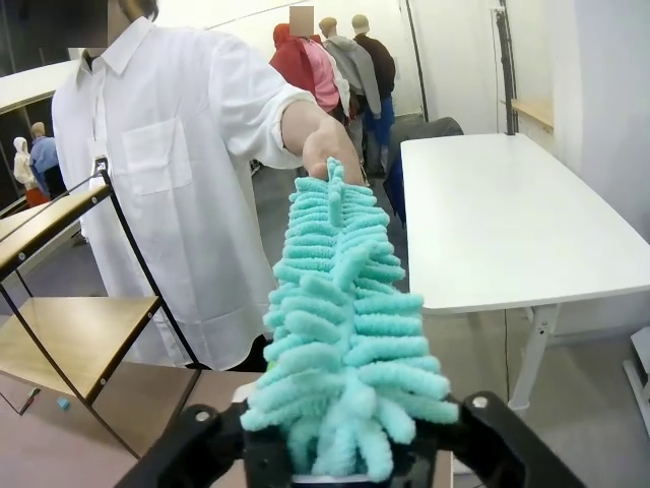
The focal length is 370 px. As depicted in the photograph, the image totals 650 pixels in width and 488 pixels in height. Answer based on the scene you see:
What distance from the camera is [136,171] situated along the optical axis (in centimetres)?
58.8

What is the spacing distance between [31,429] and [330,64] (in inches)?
92.48

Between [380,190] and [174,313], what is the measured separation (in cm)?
263.4

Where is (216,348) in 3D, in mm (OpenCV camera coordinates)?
(-238, 208, 764)

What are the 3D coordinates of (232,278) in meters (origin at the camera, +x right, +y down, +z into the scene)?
(-0.187, 0.050, 0.721)

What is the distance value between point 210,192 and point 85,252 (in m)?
4.022

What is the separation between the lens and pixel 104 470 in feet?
1.352

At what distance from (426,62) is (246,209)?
315.6 cm

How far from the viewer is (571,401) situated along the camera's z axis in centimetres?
114.9

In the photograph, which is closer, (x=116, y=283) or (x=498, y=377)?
(x=116, y=283)

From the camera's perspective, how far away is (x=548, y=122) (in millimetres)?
1580

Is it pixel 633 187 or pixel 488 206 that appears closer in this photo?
pixel 488 206

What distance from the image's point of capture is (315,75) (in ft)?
6.911

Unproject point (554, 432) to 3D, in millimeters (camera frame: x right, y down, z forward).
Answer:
(857, 670, 1064)

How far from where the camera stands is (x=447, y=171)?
1.158 meters

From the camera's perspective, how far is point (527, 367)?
0.761 meters

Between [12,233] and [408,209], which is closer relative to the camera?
[12,233]

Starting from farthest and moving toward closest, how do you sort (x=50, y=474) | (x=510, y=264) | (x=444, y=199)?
(x=444, y=199) > (x=510, y=264) > (x=50, y=474)

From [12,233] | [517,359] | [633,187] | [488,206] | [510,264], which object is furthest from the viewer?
[517,359]

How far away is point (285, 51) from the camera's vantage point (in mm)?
2040

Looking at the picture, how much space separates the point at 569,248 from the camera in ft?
2.199

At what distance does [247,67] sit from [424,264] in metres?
0.507

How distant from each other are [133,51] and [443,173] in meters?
0.964
